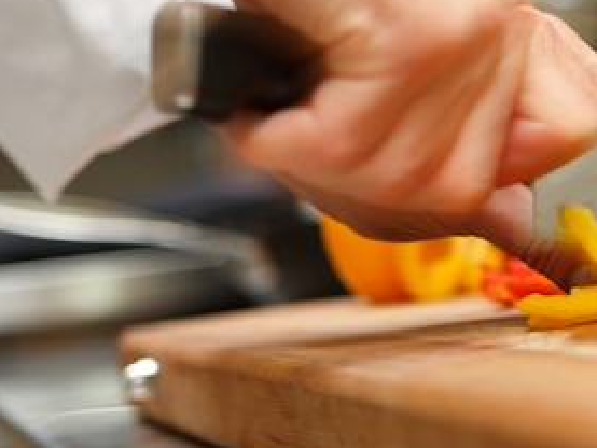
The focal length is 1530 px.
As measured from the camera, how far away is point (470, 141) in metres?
0.52

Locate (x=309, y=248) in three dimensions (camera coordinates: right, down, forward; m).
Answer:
(0.01, 0.02, 1.29)

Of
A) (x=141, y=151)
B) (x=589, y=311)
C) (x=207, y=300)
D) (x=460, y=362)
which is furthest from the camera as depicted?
(x=141, y=151)

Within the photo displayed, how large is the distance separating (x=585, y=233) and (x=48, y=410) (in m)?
0.47

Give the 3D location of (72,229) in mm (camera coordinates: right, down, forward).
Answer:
(-234, 6, 1594)

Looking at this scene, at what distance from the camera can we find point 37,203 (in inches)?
69.3

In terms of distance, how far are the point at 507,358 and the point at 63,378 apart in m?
0.78

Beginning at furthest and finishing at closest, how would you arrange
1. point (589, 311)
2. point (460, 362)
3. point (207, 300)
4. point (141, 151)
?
1. point (141, 151)
2. point (207, 300)
3. point (589, 311)
4. point (460, 362)

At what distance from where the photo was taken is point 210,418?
0.70m

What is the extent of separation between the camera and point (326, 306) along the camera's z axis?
101 centimetres

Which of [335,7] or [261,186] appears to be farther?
[261,186]

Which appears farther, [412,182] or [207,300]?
[207,300]

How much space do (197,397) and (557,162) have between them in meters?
0.24

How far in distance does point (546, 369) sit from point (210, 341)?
1.10 feet

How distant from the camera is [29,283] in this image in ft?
5.04

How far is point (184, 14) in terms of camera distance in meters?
0.52

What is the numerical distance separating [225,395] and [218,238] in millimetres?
819

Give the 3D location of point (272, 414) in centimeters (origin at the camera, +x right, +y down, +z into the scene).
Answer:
(-1, 7, 59)

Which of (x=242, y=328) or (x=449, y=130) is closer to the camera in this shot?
(x=449, y=130)

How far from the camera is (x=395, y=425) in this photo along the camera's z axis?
1.51ft

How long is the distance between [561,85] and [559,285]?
0.12m

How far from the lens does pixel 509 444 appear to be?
382 mm

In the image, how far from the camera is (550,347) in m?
0.52
